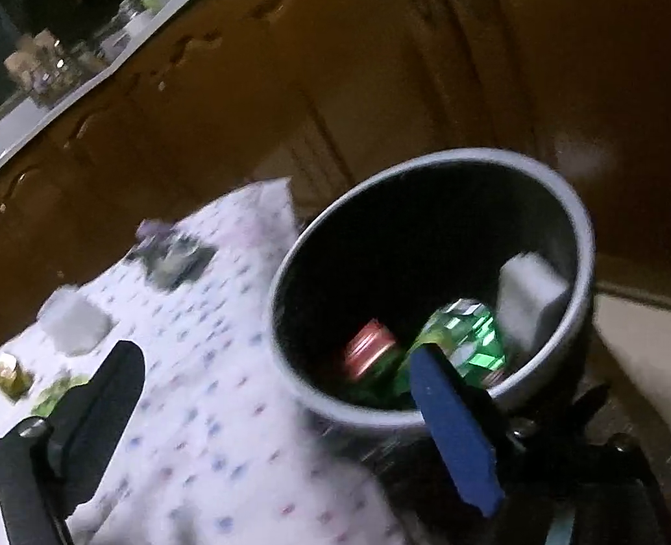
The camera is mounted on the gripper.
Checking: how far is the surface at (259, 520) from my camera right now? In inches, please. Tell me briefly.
The estimated depth of the surface at (259, 520) from the camera is 6.9 inches.
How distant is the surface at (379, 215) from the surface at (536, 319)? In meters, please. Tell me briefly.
The distance of the surface at (536, 319) from the surface at (379, 215) is about 0.145 meters.
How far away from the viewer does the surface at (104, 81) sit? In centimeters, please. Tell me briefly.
From where the picture was taken, the surface at (104, 81) is about 123.9 centimeters away.
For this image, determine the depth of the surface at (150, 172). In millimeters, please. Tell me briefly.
The z-distance from the camera to the surface at (150, 172) is 1475 millimeters.
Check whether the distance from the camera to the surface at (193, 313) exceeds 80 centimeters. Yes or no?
No
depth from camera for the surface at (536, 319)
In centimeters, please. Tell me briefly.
The camera is separated from the surface at (536, 319) by 25.6 centimeters.
